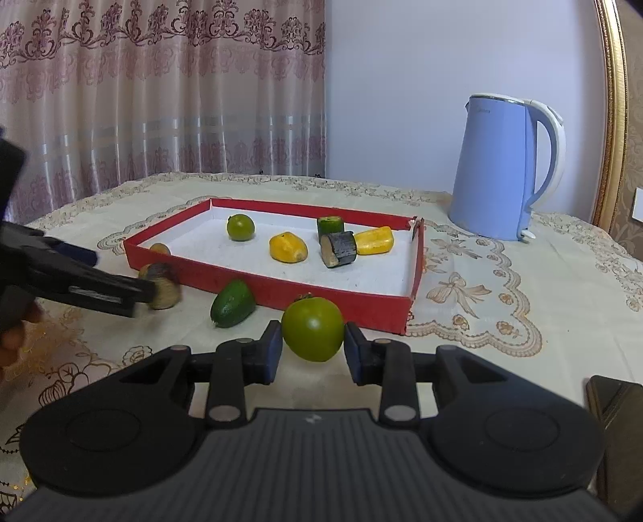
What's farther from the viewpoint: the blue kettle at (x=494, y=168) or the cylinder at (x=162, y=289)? The blue kettle
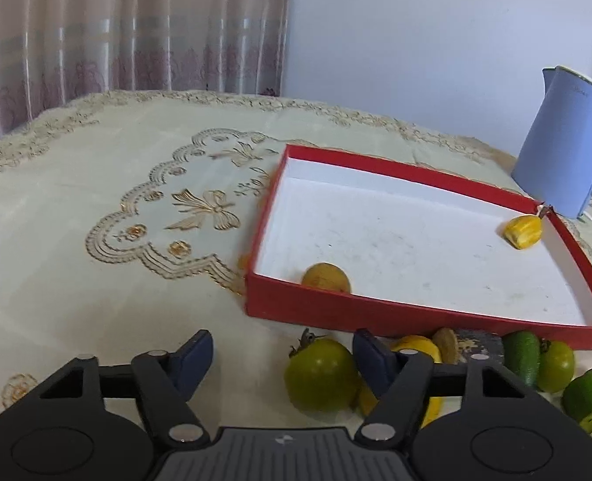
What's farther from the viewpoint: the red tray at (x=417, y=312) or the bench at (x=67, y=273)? The bench
